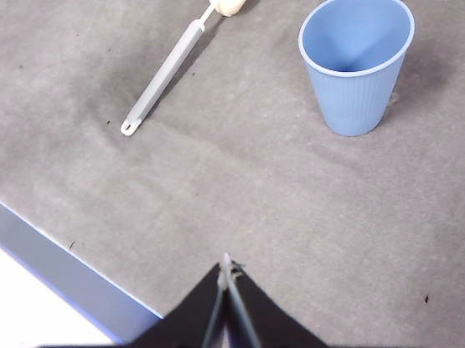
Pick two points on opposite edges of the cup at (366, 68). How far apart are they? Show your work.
True span ≈ 6.9 cm
Endpoints: (306, 68), (400, 68)
Span in pixels = 400 - 306 = 94 px
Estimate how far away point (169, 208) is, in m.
0.401
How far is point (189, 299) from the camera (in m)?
0.101
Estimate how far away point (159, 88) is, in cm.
45.2
